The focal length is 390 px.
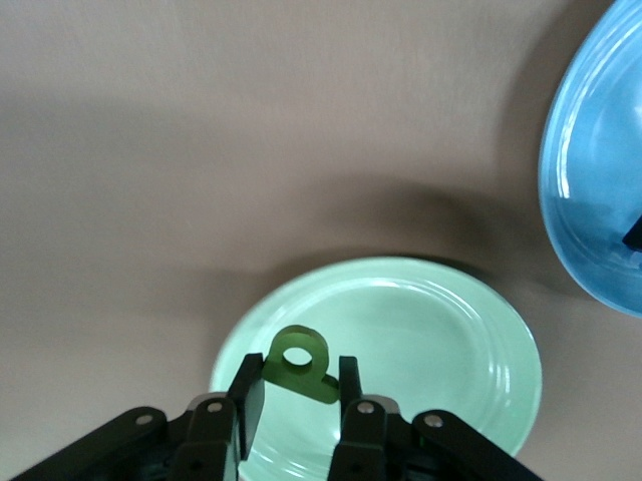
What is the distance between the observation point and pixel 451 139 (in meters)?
0.209

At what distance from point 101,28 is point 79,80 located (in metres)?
0.028

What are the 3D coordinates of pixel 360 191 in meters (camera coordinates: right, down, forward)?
(0.020, -0.029, 0.216)

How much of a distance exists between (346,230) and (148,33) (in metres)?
0.141

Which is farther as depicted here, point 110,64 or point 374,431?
point 110,64

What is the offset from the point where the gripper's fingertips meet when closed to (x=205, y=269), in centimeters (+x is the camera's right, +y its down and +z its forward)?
(-6.0, -4.8, 6.4)

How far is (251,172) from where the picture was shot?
0.211m

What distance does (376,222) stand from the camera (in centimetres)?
22.3

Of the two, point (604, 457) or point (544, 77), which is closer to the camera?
point (544, 77)

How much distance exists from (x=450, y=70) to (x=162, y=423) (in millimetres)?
198

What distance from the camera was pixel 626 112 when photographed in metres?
0.201

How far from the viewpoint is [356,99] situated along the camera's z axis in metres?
0.200

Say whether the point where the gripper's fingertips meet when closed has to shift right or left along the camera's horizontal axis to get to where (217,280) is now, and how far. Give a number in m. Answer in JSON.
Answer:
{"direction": "left", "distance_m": 0.053}

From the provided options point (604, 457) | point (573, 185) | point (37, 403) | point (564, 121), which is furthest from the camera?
point (604, 457)

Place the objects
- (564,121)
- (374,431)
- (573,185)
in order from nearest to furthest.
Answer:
1. (374,431)
2. (564,121)
3. (573,185)

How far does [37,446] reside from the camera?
0.268 meters

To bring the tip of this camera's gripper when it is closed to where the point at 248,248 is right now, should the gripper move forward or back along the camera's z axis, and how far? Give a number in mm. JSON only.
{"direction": "forward", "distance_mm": 61}

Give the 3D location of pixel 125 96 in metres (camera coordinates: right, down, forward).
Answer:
(-0.100, -0.075, 0.195)

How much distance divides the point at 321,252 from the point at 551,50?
15.9 centimetres

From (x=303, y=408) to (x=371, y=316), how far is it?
0.082m

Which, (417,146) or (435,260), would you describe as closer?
(417,146)

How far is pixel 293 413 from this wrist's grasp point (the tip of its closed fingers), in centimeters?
11.1

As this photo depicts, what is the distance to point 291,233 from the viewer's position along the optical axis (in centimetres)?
22.3

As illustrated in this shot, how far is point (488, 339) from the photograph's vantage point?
24.5 centimetres

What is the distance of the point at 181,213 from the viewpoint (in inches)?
8.53

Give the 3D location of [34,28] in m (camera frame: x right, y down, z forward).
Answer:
(-0.138, -0.103, 0.184)

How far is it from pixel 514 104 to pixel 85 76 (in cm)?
21.9
